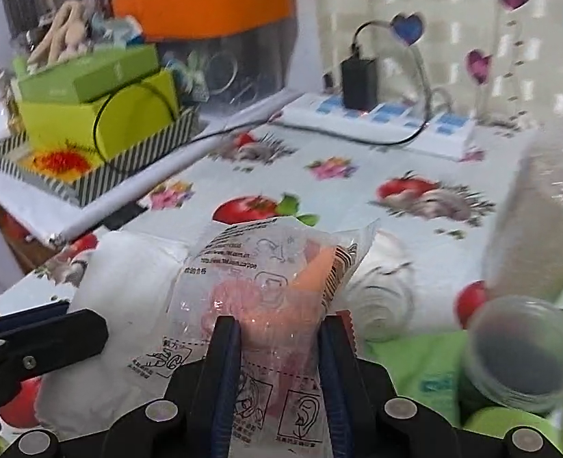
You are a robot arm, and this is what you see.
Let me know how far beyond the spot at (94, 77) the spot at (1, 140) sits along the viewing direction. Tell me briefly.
Around 20.2 centimeters, I think.
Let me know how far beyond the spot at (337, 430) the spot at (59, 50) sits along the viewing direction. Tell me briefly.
Around 65.7 centimeters, I think.
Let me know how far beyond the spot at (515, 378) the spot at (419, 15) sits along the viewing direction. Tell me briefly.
Around 33.4 centimeters, I think.
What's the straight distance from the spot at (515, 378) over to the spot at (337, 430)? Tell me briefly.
About 13.7 centimeters.
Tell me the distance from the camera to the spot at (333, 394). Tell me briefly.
9.2 centimeters, roughly.
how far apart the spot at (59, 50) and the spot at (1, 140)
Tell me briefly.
Around 22.6 centimeters, point to point.
